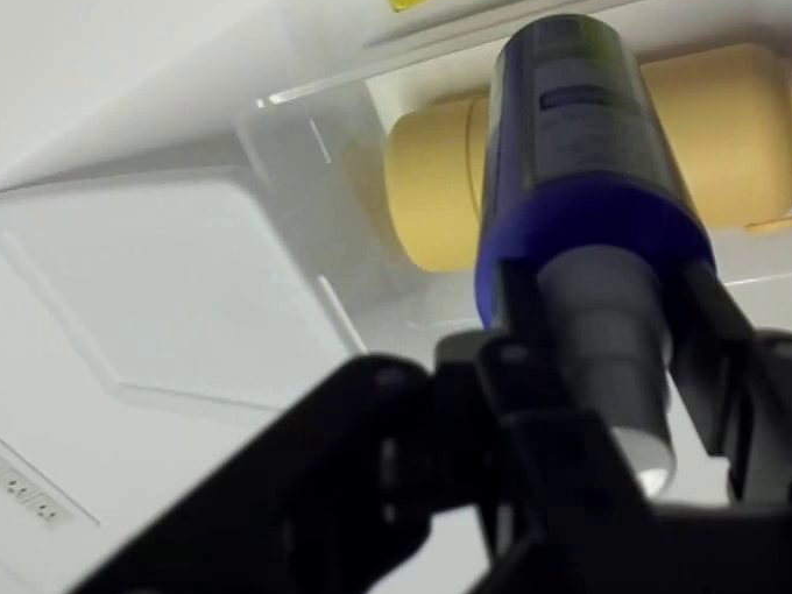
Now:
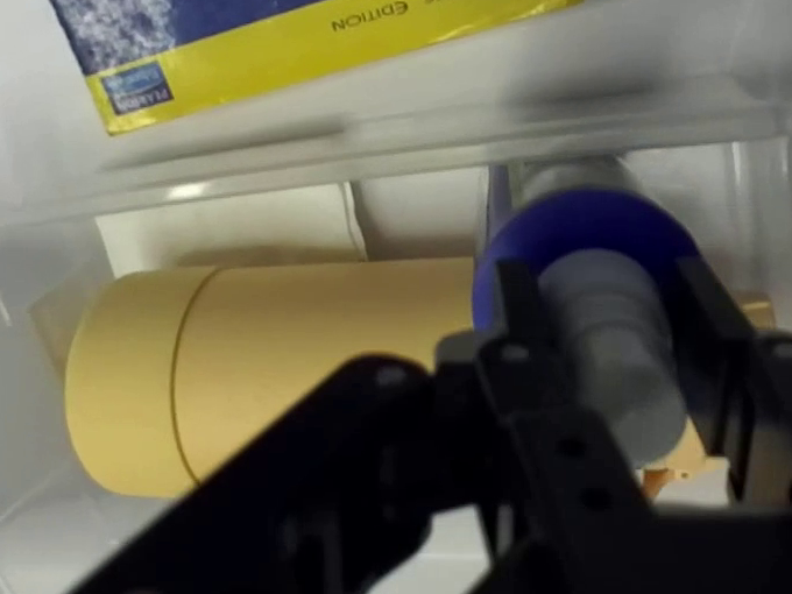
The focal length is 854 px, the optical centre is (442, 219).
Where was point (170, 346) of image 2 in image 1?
[462, 155]
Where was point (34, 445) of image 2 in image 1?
[356, 251]
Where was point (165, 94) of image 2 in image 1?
out of view
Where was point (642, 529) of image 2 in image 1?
on the gripper
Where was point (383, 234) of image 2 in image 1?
hidden
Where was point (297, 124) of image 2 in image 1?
out of view
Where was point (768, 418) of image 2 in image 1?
on the gripper
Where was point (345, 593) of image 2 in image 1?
on the gripper
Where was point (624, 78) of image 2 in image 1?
out of view
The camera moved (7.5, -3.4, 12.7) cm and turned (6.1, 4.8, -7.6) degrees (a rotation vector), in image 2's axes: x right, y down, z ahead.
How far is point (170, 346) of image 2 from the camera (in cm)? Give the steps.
Same point in image 1: (462, 155)
Lens distortion: small
With the camera's turn undone = (462, 155) rotated by (-6.1, -4.8, 7.6) degrees = (393, 244)
Shift in x = 393 - 170 = 223 px
Pixels from centre = 393 - 442 = -49 px
Depth = (focal length × move right - pixels from centre × move ahead) / shift = (854 × 7.5 - (-49) × 12.7) / 223 = (6405 - (-622.3)) / 223 = 7027.3 / 223 = 31.5 cm
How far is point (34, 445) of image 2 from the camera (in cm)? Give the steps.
Same point in image 1: (356, 251)
Lens distortion: small
With the camera's turn undone = (356, 251) rotated by (-6.1, -4.8, 7.6) degrees = (272, 327)
Shift in x = 272 - 34 = 238 px
Pixels from centre = 272 - 442 = -170 px
Depth = (focal length × move right - pixels from centre × move ahead) / shift = (854 × 7.5 - (-170) × 12.7) / 238 = (6405 - (-2159)) / 238 = 8564 / 238 = 36.0 cm
